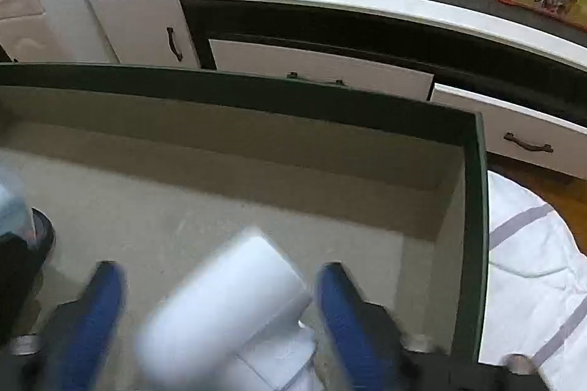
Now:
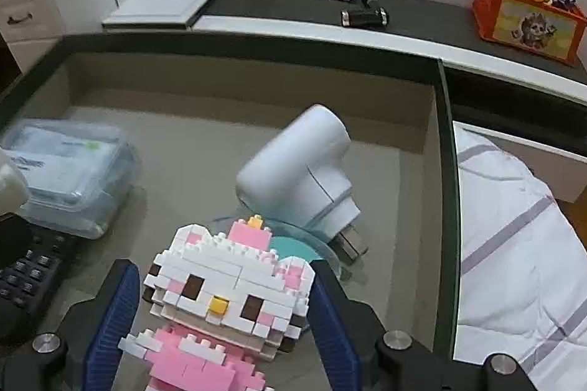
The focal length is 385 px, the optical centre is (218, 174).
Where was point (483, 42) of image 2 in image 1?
[501, 4]
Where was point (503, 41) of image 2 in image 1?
[523, 5]
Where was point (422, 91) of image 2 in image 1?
[446, 152]
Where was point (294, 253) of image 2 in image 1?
out of view
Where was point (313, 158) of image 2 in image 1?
[244, 332]
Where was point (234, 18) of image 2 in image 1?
out of view
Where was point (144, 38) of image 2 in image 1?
[50, 70]
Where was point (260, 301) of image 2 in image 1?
out of view
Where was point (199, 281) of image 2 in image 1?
out of view
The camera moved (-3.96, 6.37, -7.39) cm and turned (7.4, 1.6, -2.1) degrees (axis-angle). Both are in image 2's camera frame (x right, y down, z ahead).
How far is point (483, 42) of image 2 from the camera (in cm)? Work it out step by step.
In image 1: (501, 4)
Lens distortion: too large to triangulate
Depth by eye ≈ 81.2 cm
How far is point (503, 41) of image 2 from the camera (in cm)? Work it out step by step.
In image 1: (523, 5)
Lens distortion: too large to triangulate
Depth by eye ≈ 79.1 cm
